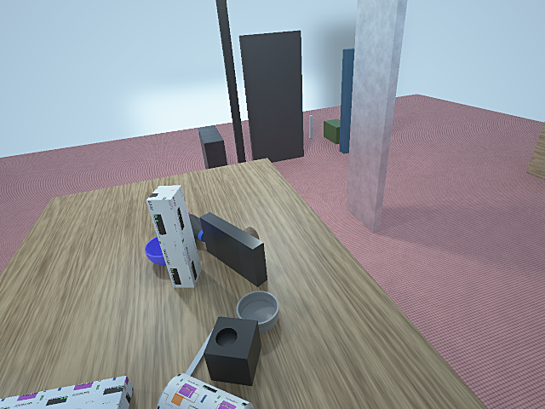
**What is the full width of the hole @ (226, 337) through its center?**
3 centimeters

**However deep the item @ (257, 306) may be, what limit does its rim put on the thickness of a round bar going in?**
7 centimeters

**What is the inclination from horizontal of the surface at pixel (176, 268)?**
90 deg

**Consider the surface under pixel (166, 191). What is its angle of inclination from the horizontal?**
0 deg

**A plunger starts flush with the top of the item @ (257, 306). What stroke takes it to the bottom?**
2 centimeters

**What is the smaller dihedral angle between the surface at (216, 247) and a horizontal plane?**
90 deg

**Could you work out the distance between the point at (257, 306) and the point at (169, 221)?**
24 centimeters

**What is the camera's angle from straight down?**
60 deg

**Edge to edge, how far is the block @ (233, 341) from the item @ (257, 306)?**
2 centimeters

